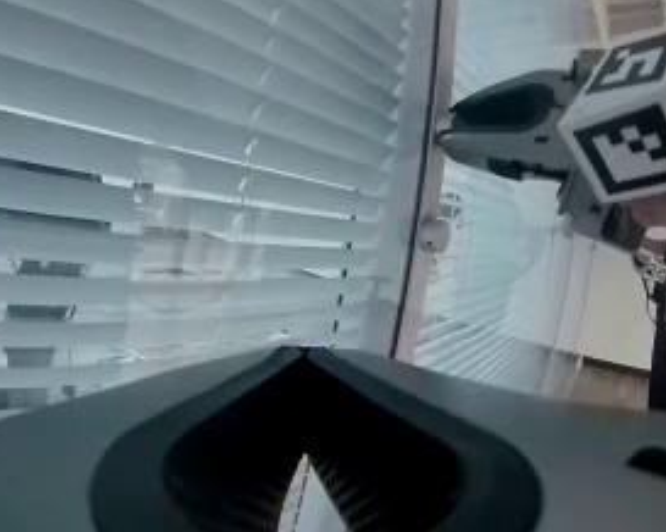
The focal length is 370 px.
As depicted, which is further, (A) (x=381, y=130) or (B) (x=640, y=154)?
(A) (x=381, y=130)

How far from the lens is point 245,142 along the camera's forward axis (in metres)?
0.20

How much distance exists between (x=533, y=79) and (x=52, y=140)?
332 mm

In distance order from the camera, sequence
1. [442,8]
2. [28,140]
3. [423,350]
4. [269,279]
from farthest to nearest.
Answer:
[423,350], [442,8], [269,279], [28,140]

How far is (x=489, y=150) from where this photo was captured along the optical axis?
25.6cm

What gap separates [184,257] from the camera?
0.18m

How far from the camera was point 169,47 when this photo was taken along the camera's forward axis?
15.0cm

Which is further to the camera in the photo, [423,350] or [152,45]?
[423,350]

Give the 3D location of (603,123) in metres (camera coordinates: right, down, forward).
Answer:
(0.144, -0.067, 0.161)

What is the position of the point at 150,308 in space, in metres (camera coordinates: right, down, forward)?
(-0.092, 0.024, 0.177)

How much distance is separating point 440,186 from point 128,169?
268 mm

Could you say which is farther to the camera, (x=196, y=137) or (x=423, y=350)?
(x=423, y=350)

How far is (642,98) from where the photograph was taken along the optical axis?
5.46 inches

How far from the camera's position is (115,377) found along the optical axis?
170 mm

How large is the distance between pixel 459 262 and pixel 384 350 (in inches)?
6.11

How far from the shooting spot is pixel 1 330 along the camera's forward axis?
126mm

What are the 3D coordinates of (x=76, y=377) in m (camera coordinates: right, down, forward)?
(-0.120, 0.058, 0.155)

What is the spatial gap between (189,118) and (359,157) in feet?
0.44

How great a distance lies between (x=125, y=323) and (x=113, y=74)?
121 millimetres

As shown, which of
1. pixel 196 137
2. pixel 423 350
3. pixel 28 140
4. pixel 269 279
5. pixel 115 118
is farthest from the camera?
pixel 423 350

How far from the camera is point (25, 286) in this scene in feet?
0.43

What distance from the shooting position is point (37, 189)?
0.13 metres

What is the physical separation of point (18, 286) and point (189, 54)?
138 mm
